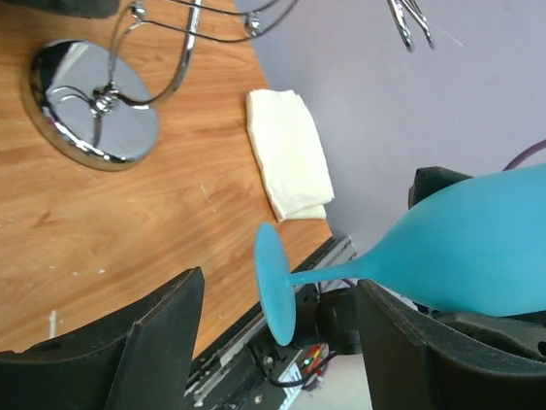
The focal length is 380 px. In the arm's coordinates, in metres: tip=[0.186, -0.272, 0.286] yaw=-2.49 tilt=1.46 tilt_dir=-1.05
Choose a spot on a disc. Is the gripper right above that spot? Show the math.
Disc: pixel (68, 70)
Going straight down, the gripper lands at: (18, 362)
Offset right in the picture ≈ -0.061 m (measured in the arm's xy plane; from this camera angle, the point appears right of the landing spot)
Offset up in the picture ≈ 0.277 m
Picture right, in the arm's axes = (cos(yaw), sin(yaw)) = (cos(-2.49), sin(-2.49)) = (-0.795, -0.606)
Picture up, in the arm's axes = (-sin(yaw), cos(yaw)) = (0.606, -0.795)
Move = offset right × picture right + offset up × picture up = -0.061 × (-0.795, -0.606) + 0.277 × (0.606, -0.795) = (0.216, -0.183) m
New position = tip + move = (0.186, -0.272) + (0.216, -0.183) = (0.402, -0.455) m
Distance to move = √(0.216² + (-0.183)²) = 0.283 m
Lined up (within 0.02 m)? 0.283 ≥ 0.02, so no
